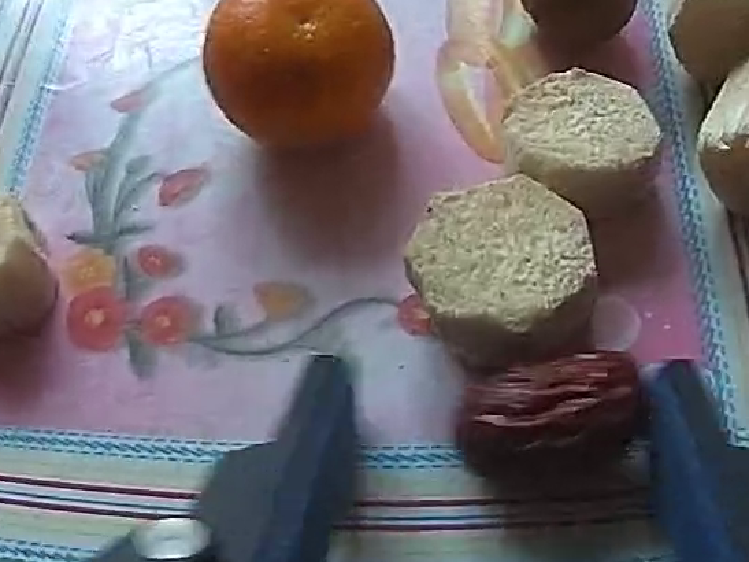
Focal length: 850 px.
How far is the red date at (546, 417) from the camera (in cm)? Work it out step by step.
Physical size ≈ 2.7 cm
Opposite edges: (458, 438), (642, 396)
Apparent size = √((642 - 458)² + (438 - 396)²) = 189 px
Depth = focal length · physical size / apparent size = 850 · 2.7 / 189 = 12.1 cm
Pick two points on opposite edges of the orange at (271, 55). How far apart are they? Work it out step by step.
Physical size ≈ 3.3 cm
Opposite edges: (203, 55), (393, 55)
Apparent size = 393 - 203 = 190 px
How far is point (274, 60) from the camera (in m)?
0.134
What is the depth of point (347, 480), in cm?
11.6
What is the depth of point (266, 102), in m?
0.136
